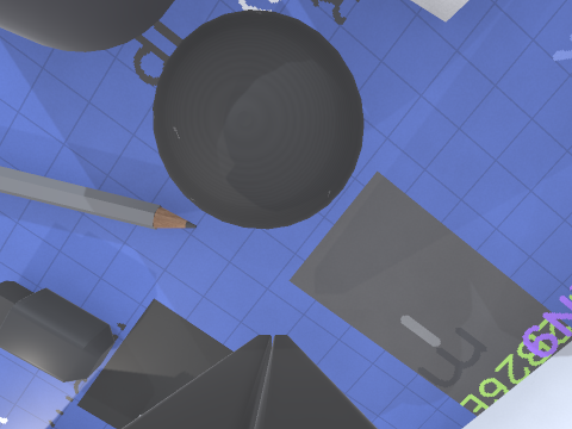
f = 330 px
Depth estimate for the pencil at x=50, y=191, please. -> 123 mm
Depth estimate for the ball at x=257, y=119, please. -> 68 mm
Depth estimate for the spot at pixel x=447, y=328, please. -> 133 mm
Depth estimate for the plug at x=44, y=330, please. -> 124 mm
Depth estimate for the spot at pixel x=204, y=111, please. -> 69 mm
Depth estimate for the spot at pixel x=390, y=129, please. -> 121 mm
